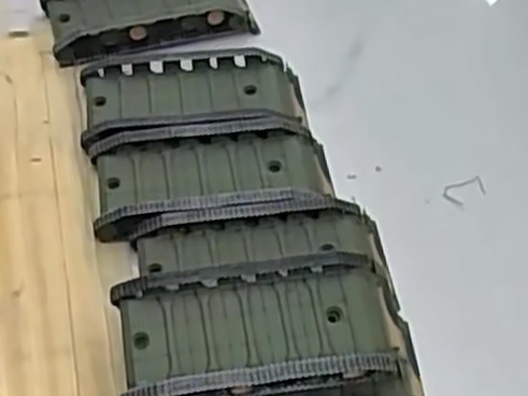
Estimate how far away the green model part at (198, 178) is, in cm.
33.9
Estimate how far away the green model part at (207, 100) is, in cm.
36.4
